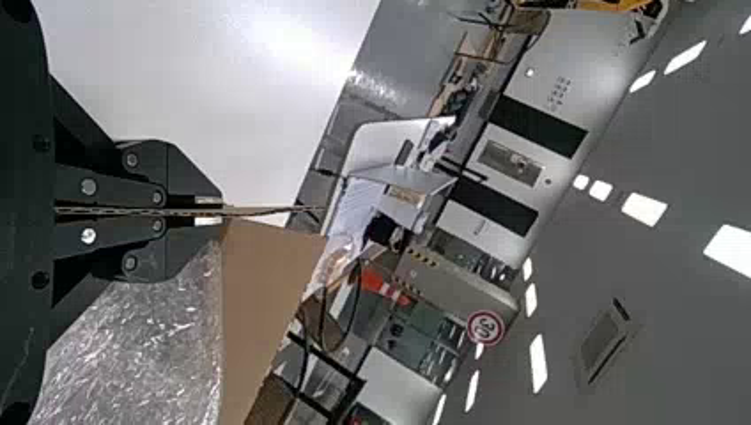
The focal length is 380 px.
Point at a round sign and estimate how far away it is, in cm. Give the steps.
Pixel: (486, 326)
Edge pixels: (468, 328), (503, 328)
Apparent size = 503 − 468 = 35 px
True size ≈ 43.2 cm
Depth = focal length × true size / apparent size = 380 × 43.2 / 35 = 469.0 cm
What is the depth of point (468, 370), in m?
9.12
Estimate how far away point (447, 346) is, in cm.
1074.1
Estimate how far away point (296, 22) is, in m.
0.39
